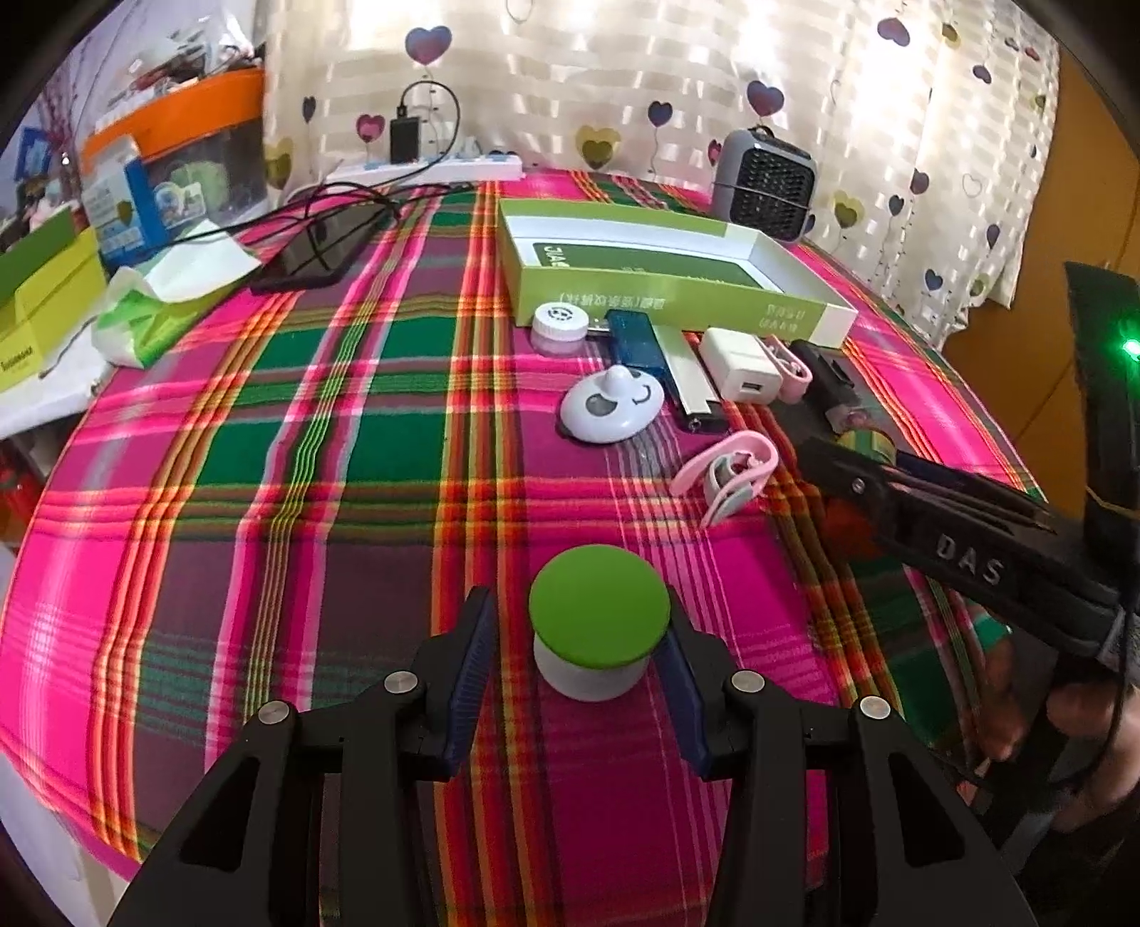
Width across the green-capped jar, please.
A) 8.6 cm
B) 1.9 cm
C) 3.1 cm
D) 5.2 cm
C
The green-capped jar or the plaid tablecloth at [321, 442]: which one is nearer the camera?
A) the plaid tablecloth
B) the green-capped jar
B
